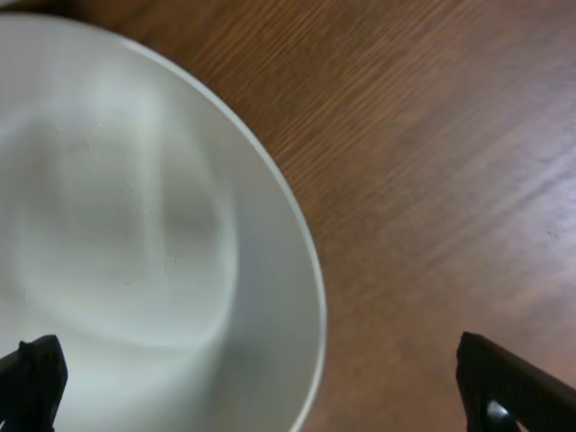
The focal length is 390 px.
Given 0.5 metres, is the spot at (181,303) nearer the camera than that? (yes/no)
yes

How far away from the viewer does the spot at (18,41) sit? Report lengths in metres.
0.14

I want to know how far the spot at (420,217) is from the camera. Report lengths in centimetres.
17

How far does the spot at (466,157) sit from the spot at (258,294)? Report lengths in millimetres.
106

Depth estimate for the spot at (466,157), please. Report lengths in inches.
6

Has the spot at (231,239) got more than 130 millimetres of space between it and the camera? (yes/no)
yes

